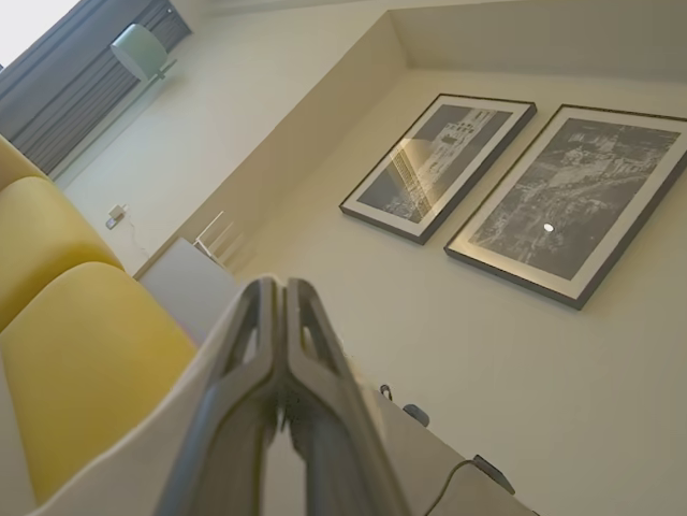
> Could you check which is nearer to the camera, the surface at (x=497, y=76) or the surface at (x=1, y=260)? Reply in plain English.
For the surface at (x=497, y=76) versus the surface at (x=1, y=260), closer to the camera is the surface at (x=1, y=260).
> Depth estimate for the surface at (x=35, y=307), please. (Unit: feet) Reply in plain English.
From the viewpoint of this photo, the surface at (x=35, y=307) is 4.3 feet away.
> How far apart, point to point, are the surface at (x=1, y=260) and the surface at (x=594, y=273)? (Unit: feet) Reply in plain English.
The 3D distance between the surface at (x=1, y=260) and the surface at (x=594, y=273) comes to 5.5 feet.
